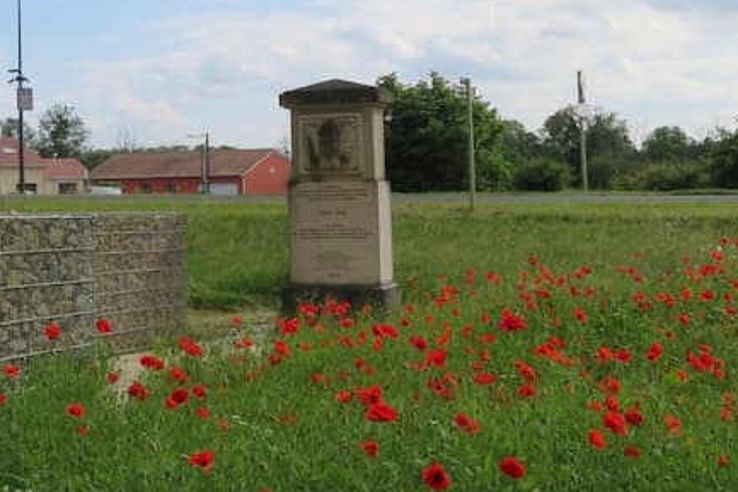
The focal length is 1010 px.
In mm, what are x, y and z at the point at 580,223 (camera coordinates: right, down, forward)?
(3725, -431, 18367)

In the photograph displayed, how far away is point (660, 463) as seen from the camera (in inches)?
158

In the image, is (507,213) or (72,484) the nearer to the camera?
(72,484)

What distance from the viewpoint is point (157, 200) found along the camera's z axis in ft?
104

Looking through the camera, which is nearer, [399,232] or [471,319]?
[471,319]

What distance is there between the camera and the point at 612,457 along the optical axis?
13.5 ft

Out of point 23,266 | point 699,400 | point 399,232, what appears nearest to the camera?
point 699,400

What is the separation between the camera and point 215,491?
11.6 feet

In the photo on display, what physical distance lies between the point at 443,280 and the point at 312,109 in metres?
2.51

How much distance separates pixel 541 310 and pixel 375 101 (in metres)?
3.88

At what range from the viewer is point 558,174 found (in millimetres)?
52360

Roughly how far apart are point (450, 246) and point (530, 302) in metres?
7.52

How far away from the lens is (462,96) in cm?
5028

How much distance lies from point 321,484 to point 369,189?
7627 mm

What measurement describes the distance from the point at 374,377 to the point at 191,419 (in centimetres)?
130

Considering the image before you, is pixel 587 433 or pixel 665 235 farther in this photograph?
pixel 665 235

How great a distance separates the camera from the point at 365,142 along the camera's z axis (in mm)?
11058

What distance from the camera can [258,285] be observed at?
1296cm

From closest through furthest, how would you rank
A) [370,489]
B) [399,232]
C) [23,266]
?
[370,489], [23,266], [399,232]

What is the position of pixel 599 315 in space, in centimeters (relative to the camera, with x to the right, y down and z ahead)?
(169, 50, 776)

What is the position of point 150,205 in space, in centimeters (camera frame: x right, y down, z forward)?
(-626, -118, 2882)

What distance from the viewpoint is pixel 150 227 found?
31.5ft

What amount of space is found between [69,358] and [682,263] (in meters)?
6.83
